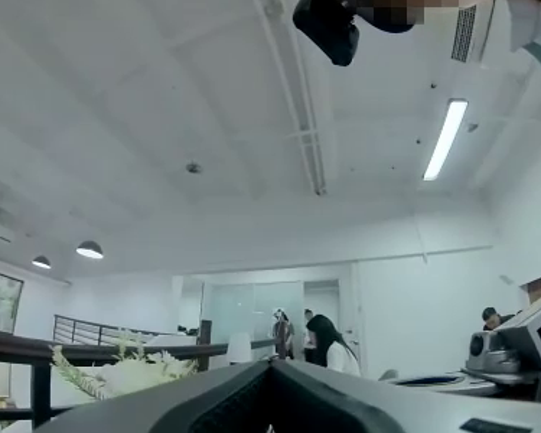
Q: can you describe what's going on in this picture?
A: it's a low, upward-looking view of a bright indoor space with white walls and a high white ceiling. a few people are in the background, with a dark railing and some pale flowers on the left and dark equipment on the right. part of a dark gripper shows at the bottom, and something black hangs into view at the top.
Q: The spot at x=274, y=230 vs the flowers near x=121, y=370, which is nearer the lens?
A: The flowers near x=121, y=370
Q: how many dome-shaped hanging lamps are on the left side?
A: two
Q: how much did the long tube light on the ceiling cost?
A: can't tell what it cost just from the photo.
